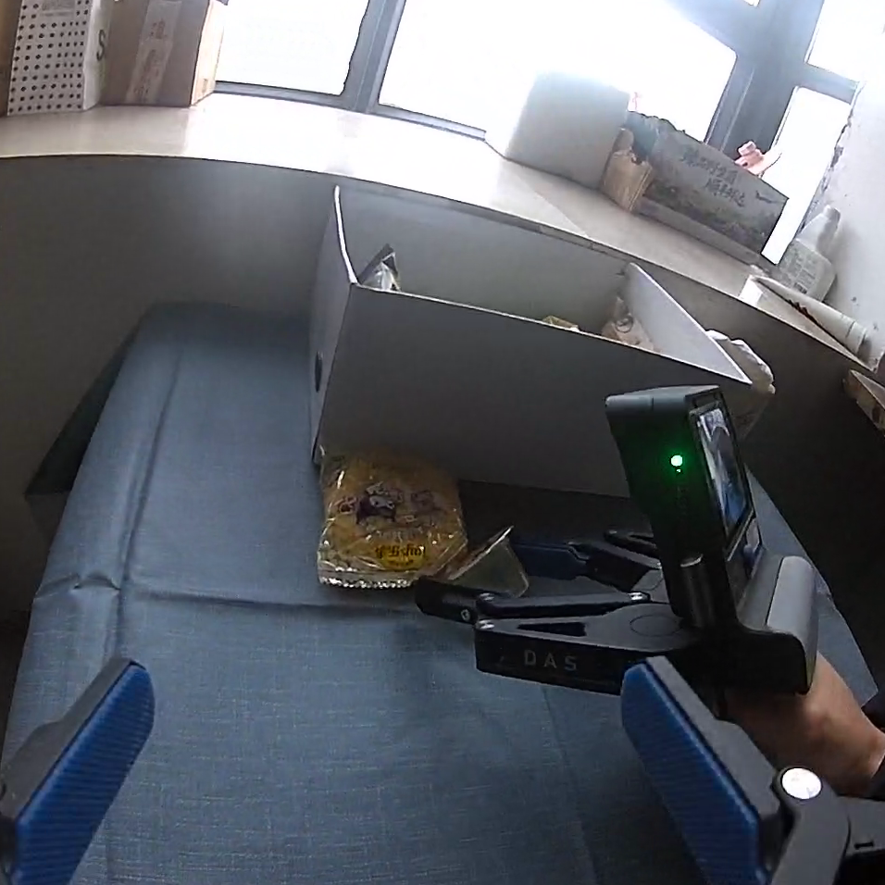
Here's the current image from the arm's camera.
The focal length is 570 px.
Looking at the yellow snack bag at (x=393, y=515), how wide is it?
74mm
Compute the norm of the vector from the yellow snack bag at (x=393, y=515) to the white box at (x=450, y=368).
86mm
